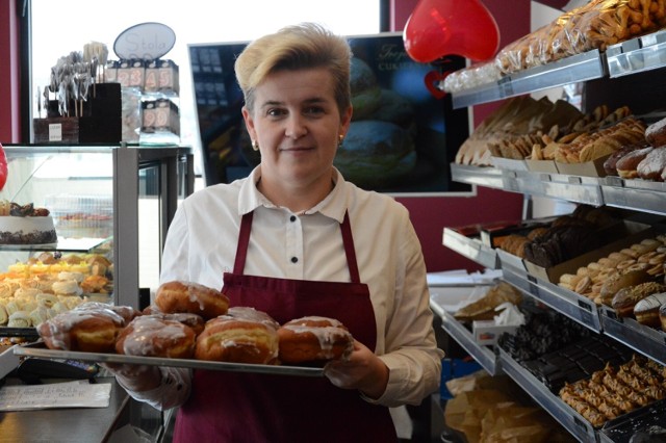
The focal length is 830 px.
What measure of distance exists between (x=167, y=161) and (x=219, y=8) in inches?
111

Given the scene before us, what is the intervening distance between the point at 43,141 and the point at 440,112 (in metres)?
2.24

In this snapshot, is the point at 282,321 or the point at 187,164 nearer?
the point at 282,321

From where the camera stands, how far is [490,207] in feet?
18.8

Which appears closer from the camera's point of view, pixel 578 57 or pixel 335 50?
pixel 335 50

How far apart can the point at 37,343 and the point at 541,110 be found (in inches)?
104

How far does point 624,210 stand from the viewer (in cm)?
315

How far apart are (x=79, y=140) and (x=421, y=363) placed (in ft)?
4.98

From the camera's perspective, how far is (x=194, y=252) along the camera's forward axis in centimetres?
193

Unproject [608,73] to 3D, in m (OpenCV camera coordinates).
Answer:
(0.76, -0.41, 2.29)

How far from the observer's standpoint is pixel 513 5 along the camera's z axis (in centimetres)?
562

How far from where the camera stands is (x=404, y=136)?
4.42 meters

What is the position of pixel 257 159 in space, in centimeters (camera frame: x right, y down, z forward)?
(-40, -33, 445)

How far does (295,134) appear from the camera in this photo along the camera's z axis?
5.87 ft

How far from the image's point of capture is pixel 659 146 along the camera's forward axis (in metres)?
2.14

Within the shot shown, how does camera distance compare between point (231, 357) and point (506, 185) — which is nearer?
point (231, 357)

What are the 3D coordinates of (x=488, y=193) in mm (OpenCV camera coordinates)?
(1075, -191, 5730)

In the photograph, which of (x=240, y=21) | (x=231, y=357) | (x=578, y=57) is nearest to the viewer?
(x=231, y=357)

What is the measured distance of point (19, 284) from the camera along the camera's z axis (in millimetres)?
2775

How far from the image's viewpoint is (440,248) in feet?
18.7

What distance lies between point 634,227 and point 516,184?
18.1 inches

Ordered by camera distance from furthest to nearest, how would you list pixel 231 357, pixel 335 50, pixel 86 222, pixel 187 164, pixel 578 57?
pixel 187 164
pixel 86 222
pixel 578 57
pixel 335 50
pixel 231 357

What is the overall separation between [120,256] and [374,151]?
205cm
